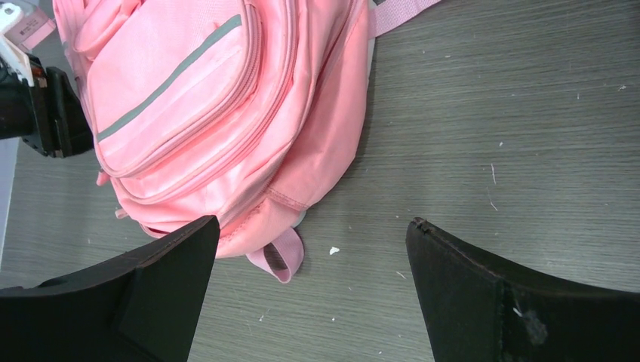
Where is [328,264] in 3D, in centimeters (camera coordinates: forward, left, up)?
(31.1, -1.2, -7.5)

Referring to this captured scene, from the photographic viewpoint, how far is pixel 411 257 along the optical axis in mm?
142

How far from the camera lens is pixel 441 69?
0.288 meters

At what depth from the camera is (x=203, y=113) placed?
250 mm

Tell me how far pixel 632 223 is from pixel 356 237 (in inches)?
7.86

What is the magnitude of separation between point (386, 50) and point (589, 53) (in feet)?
0.515

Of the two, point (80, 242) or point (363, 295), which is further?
point (80, 242)

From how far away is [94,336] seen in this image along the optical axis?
0.068 metres

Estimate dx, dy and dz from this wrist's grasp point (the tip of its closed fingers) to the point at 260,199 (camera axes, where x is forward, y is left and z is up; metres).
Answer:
(0.113, 0.041, 0.006)

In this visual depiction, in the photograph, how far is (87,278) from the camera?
7.7 centimetres

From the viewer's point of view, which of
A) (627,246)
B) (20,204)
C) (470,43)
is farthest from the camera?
(20,204)

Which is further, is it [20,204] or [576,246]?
[20,204]

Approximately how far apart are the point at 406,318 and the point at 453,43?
0.244m

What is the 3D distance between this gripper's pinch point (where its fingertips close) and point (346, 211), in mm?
163

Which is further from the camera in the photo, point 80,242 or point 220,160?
point 80,242

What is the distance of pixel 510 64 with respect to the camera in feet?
0.874

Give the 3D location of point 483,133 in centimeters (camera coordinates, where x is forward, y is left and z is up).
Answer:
(26.9, -13.9, 4.2)

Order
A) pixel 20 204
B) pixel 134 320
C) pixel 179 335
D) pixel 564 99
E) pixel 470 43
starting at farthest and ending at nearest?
1. pixel 20 204
2. pixel 470 43
3. pixel 564 99
4. pixel 179 335
5. pixel 134 320

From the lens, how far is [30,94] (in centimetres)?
32.5

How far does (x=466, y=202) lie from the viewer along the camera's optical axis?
0.269 metres

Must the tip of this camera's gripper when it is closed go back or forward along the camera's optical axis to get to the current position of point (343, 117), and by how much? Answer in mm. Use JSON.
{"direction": "forward", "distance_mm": 106}

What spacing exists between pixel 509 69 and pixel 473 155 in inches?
3.00

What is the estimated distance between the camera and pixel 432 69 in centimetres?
29.1

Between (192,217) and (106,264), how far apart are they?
196mm

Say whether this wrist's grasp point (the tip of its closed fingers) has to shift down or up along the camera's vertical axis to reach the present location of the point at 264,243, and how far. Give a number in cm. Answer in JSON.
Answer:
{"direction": "down", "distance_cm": 3.4}

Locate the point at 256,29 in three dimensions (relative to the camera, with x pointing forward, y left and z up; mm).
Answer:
(232, 42, 111)
